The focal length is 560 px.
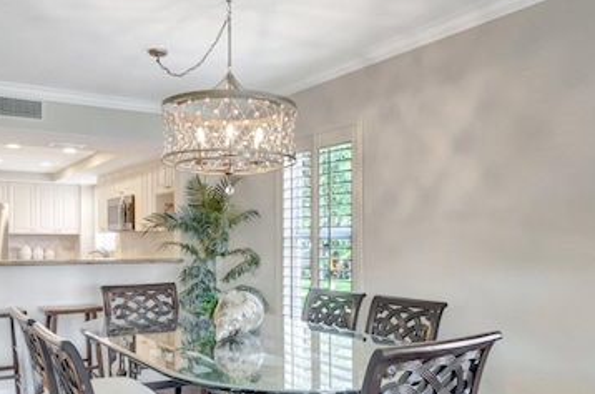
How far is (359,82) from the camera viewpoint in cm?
404

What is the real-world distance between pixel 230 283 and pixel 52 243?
4.93 meters

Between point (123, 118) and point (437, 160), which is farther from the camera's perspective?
point (123, 118)

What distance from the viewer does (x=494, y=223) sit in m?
3.15

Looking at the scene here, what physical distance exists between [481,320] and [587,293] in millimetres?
584

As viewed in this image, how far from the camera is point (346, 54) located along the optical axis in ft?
12.8

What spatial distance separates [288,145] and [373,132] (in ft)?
3.49

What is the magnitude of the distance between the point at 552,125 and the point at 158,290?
2.51 m

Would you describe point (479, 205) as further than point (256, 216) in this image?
No

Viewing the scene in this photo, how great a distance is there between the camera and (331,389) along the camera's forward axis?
6.47 feet

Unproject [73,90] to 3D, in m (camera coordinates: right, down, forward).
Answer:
(-1.83, -0.87, 4.45)

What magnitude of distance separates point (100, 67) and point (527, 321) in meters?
3.15

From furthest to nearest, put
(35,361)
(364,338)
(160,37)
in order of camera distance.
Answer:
(160,37), (364,338), (35,361)

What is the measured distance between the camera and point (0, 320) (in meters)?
4.08

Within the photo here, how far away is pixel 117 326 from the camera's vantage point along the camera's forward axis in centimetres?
330

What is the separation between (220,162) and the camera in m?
2.99

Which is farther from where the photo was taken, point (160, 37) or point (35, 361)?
point (160, 37)

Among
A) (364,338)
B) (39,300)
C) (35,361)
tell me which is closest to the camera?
(35,361)

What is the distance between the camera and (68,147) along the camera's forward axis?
5108 millimetres

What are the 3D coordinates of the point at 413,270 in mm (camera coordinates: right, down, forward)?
(709, 466, 3565)

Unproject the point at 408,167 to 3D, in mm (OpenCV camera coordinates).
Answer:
(676, -176, 3631)

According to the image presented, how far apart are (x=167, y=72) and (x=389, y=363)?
10.0 ft

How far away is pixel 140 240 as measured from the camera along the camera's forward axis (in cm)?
691
